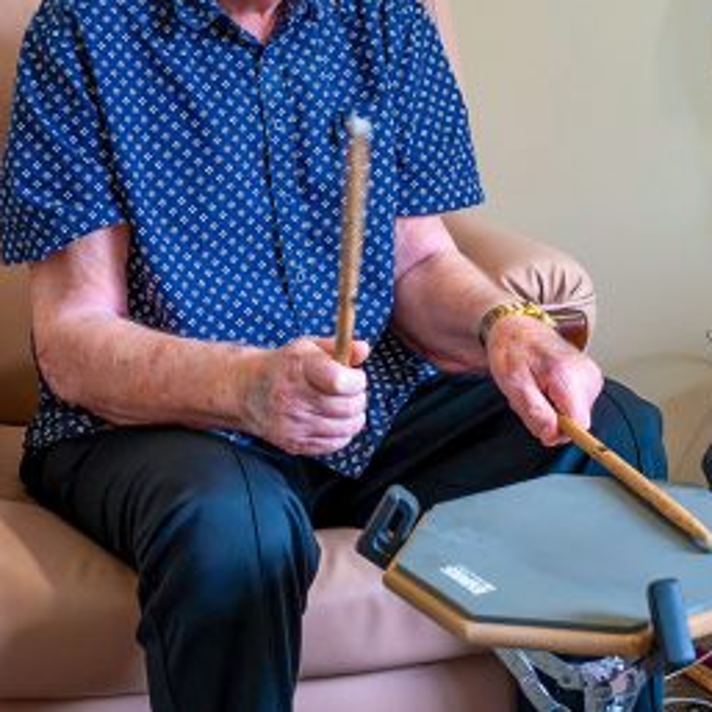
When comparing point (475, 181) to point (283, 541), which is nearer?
point (283, 541)

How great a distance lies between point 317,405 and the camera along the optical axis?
5.51ft

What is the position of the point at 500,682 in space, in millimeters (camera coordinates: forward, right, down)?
(1946, 136, 309)

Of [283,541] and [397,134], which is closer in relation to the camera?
[283,541]

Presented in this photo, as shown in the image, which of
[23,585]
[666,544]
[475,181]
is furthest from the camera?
[475,181]

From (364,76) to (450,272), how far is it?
0.70ft

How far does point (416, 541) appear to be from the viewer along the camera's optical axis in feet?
5.09

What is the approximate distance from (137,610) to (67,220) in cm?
37

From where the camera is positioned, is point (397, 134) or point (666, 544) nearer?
point (666, 544)

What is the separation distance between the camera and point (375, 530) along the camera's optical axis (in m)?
1.58

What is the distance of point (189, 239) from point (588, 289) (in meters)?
0.46

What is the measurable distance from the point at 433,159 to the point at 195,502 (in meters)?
0.54

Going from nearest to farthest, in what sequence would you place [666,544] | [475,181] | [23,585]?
[666,544], [23,585], [475,181]

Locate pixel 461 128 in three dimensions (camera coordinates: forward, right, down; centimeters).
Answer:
(213, 11, -24)

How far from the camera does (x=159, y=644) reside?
1.72m

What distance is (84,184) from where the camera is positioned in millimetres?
1906

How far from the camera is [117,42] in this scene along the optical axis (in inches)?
76.7

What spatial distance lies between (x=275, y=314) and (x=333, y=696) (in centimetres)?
37

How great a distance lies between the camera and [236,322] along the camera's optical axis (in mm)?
1959

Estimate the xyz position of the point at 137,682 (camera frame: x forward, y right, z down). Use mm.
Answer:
(1851, -197, 295)

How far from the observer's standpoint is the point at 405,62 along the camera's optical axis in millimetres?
2077

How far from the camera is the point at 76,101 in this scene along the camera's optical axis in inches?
75.7

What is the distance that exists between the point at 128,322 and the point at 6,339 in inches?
16.9
